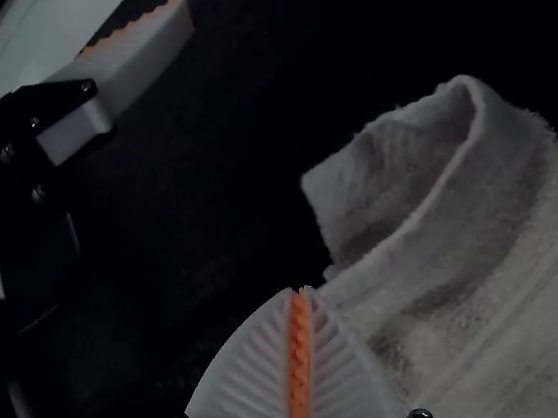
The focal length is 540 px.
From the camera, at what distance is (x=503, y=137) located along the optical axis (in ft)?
0.428

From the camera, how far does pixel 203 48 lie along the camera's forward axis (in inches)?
12.07

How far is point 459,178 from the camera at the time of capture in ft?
0.437

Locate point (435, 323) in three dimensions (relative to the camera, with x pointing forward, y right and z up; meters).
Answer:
(0.160, 0.049, -0.036)

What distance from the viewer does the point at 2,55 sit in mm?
519

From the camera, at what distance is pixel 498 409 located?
0.150 meters

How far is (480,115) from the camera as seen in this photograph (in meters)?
0.124

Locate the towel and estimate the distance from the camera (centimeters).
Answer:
[498,291], 15.2 centimeters

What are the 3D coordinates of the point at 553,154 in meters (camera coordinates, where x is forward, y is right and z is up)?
(0.139, 0.081, 0.016)

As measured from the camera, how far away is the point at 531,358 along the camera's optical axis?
14.5cm

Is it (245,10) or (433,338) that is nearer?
(433,338)

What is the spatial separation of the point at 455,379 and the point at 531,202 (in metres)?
0.061

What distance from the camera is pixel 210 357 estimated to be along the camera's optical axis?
0.267 metres

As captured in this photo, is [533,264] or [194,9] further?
[194,9]

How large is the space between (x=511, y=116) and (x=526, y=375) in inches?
3.16

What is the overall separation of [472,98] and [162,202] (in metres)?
0.211

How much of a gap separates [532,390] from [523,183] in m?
0.066
